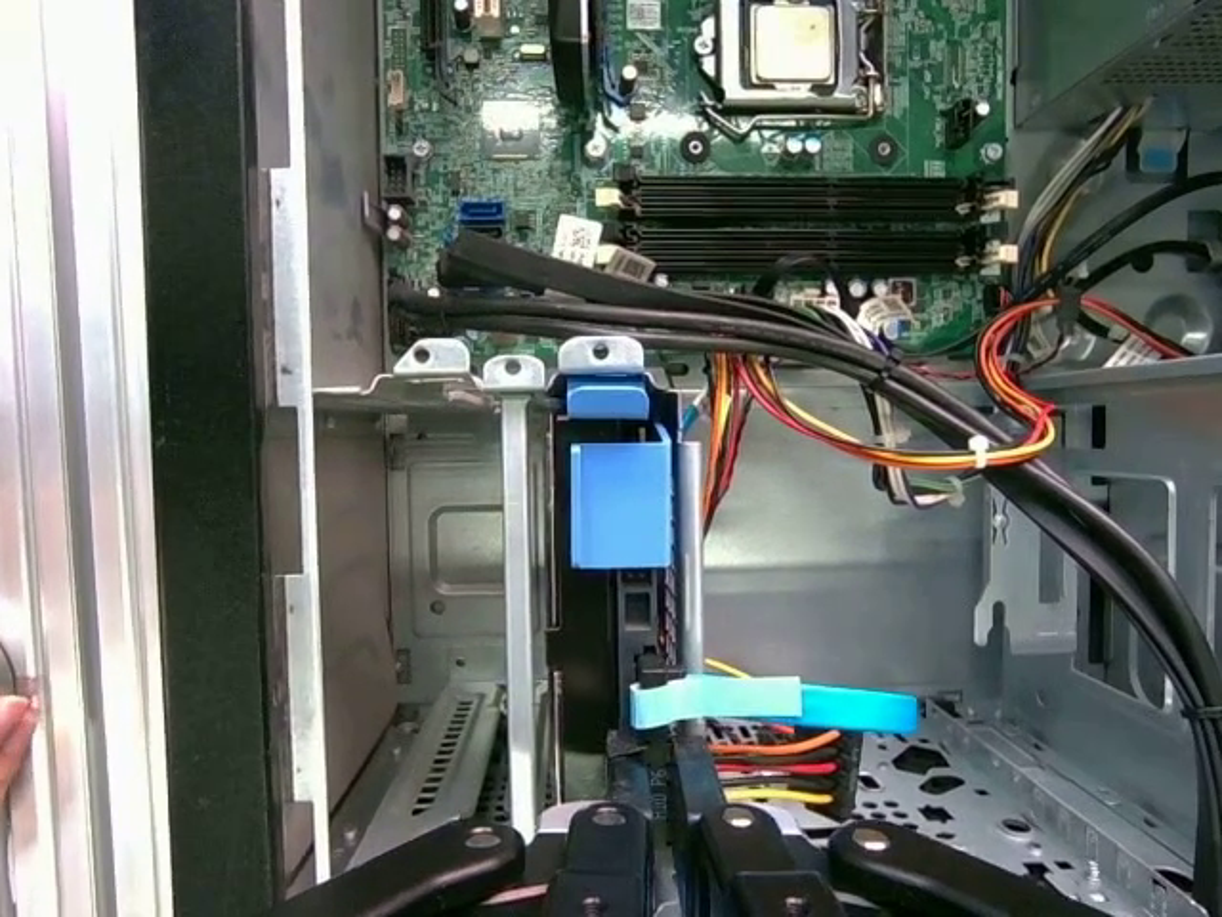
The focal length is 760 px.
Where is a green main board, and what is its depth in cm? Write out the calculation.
Pixel: (944, 42)
Edges: (384, 142), (1003, 142)
Size in the image = 1003 − 384 = 619 px
Actual size ≈ 24.3 cm
Depth = focal length × actual size ÷ size in the image = 760 × 24.3 ÷ 619 = 29.8 cm
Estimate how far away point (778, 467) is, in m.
0.316
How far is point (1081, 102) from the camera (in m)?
0.285
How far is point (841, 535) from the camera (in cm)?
31.9
